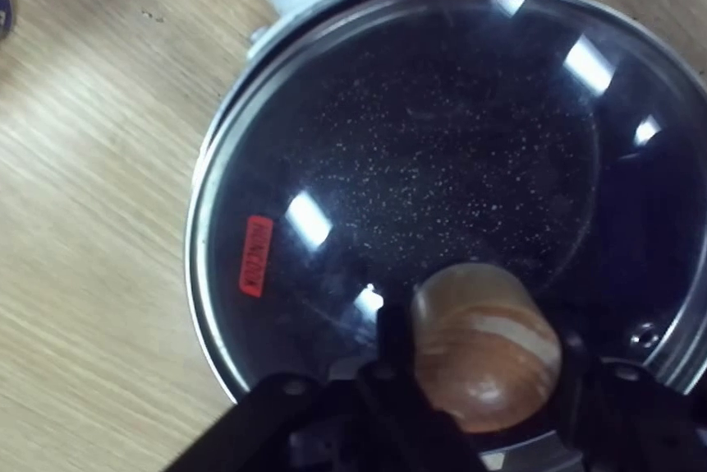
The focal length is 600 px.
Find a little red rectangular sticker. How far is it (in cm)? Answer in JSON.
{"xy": [260, 226], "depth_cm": 18.2}
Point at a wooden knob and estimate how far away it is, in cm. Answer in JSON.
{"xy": [486, 339], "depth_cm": 14.0}
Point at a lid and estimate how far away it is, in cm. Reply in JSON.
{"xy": [574, 173], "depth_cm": 18.2}
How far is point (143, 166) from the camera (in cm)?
26.4
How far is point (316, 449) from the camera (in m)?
0.117
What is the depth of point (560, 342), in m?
0.146
